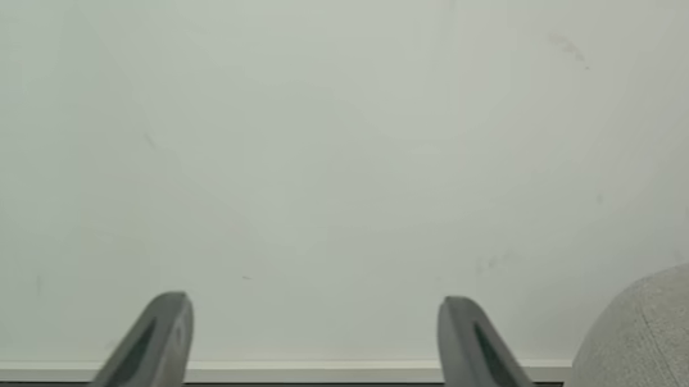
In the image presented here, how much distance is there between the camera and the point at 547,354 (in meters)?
0.732

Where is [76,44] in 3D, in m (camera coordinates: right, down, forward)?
(-0.277, -0.153, 0.651)

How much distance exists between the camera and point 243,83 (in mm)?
648

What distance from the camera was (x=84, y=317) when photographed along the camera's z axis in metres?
0.789

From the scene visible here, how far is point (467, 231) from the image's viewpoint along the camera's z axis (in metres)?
0.682

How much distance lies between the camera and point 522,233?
2.218 feet

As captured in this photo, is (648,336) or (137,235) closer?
(648,336)

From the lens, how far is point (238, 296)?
0.749 metres

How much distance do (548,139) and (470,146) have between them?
0.076 m

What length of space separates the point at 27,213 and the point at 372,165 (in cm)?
42.2

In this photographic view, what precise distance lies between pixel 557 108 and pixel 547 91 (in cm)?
2.0

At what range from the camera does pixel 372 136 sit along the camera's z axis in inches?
25.72

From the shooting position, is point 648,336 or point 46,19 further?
point 46,19

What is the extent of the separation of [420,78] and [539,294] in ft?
0.918

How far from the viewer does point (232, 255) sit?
0.728 m

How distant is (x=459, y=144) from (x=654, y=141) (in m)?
0.186

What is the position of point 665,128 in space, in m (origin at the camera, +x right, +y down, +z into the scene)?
(0.306, -0.061, 0.616)

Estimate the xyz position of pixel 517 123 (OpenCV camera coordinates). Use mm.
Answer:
(169, -67, 631)

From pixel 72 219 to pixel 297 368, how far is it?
0.331m

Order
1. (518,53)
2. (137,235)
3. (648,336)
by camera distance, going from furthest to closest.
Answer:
(137,235) > (518,53) > (648,336)

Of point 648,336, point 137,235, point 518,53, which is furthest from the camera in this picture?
point 137,235

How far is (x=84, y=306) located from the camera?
0.782m

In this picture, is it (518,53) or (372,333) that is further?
(372,333)
